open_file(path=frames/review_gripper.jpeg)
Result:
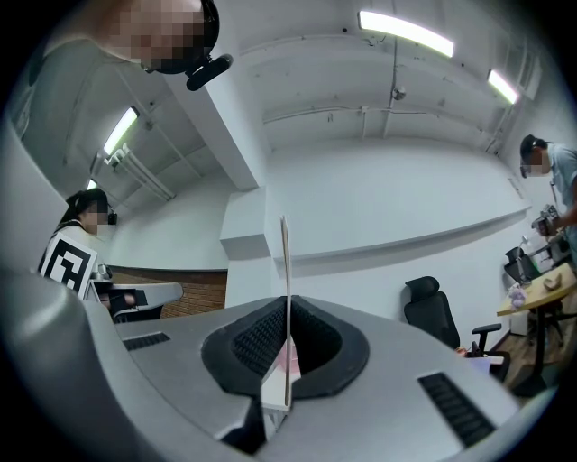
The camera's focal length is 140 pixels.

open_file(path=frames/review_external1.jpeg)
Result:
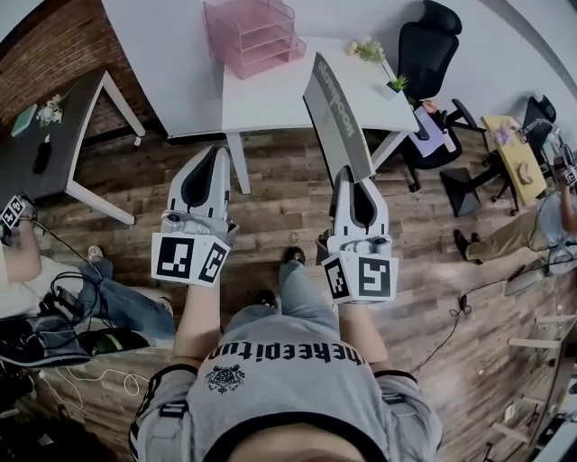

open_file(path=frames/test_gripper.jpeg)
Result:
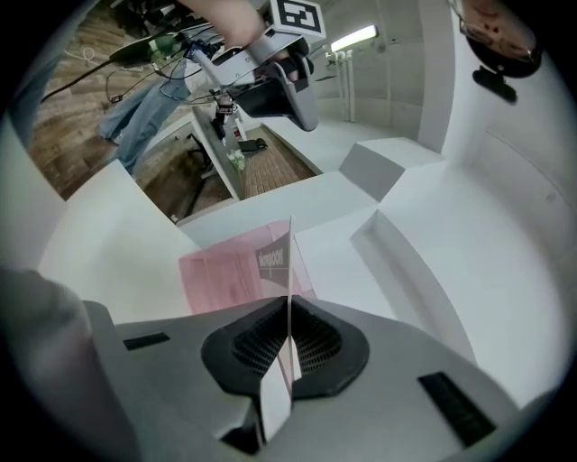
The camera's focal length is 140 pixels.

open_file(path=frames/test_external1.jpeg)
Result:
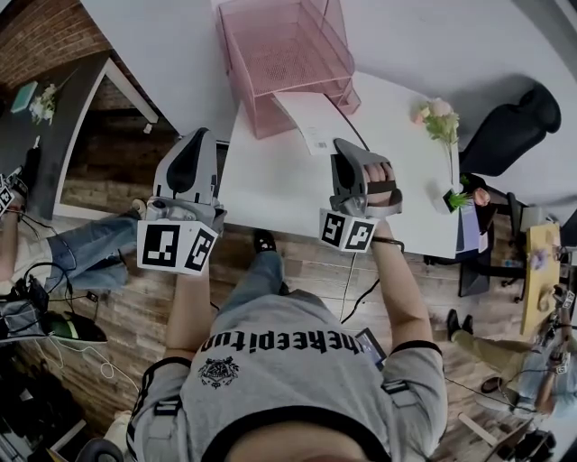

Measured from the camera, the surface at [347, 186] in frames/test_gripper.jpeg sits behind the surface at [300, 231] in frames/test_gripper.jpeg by fourteen centimetres.
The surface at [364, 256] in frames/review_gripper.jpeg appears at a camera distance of one hundred eight centimetres.
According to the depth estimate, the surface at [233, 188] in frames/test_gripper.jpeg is one hundred two centimetres from the camera.
